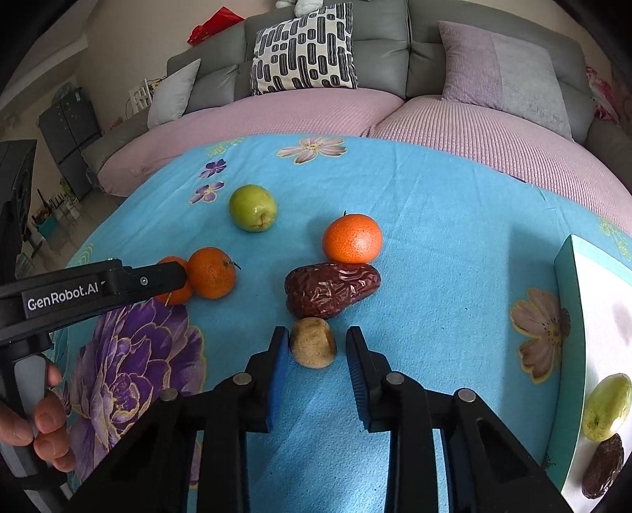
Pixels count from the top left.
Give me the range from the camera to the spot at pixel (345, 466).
8.2 cm, roughly.
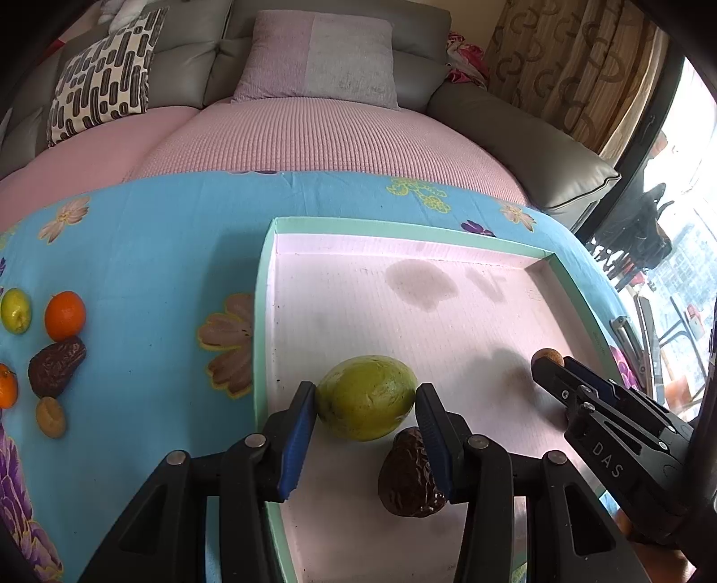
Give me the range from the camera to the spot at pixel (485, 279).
22.9 cm, roughly.
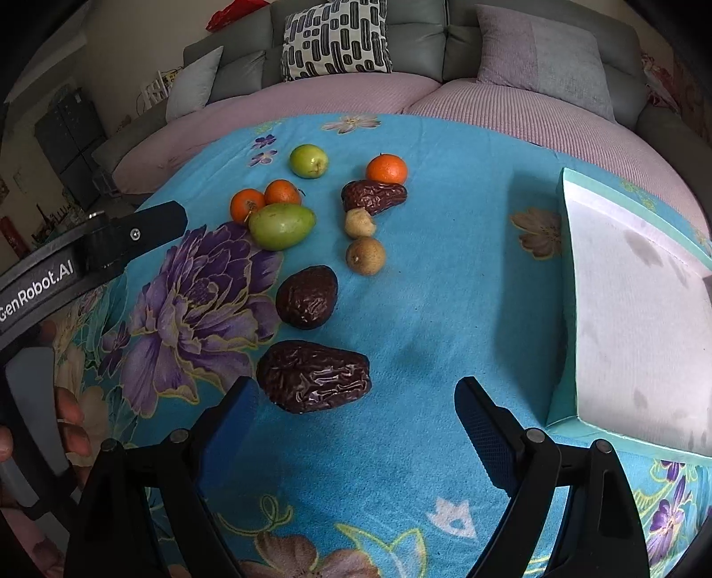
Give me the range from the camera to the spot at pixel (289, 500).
10.5 cm, roughly.
